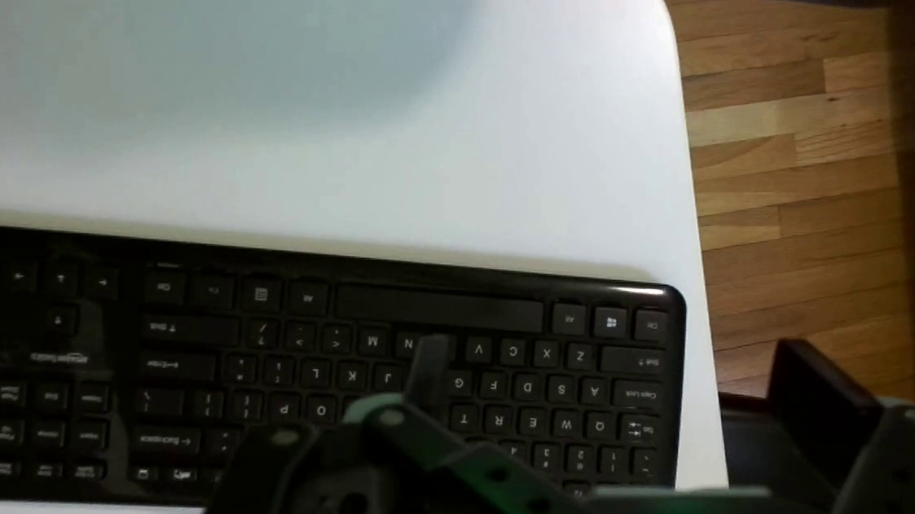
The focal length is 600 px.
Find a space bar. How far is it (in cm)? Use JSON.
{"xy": [381, 304], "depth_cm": 32.3}
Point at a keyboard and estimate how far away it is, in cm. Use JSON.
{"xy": [153, 344], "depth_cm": 31.3}
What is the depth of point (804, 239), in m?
1.111
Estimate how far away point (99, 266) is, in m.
0.306
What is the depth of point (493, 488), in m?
0.088
